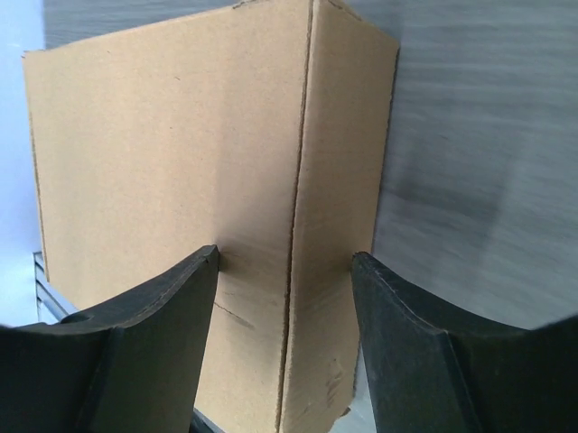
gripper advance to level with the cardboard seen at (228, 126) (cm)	3.5
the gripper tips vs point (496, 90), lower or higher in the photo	lower
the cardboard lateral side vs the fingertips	left
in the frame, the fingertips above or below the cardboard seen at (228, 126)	below
